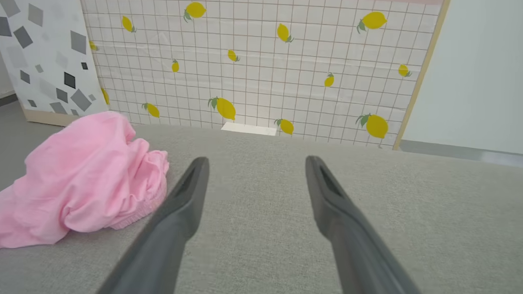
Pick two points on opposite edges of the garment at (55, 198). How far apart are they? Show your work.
Actual span ≈ 10.0 cm
Edge pixels: (43, 142), (64, 236)
Span in pixels = √((64 - 43)² + (236 - 142)²) = 96 px
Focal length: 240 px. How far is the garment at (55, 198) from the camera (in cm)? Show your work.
Distance from the camera = focal length · actual span / span in pixels = 240 · 10.0 / 96 = 25.0 cm
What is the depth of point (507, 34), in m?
0.767
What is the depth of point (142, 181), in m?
0.271
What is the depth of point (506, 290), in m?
0.203
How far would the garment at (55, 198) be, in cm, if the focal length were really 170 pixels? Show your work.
Distance from the camera = focal length · actual span / span in pixels = 170 · 10.0 / 96 = 17.7 cm
